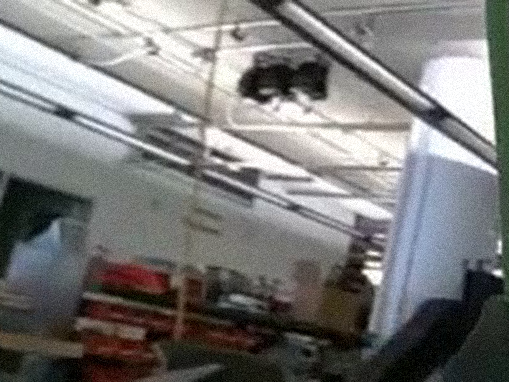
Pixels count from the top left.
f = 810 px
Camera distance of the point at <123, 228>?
18.5 feet
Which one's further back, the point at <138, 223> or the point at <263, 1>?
the point at <138, 223>
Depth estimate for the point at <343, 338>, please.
12.8 feet
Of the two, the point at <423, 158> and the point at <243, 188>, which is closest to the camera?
the point at <423, 158>
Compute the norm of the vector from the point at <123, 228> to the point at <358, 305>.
7.0 feet
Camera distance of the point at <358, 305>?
13.1 feet
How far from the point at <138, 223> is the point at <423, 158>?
7.7 feet
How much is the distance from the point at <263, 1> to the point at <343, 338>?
5.7 feet
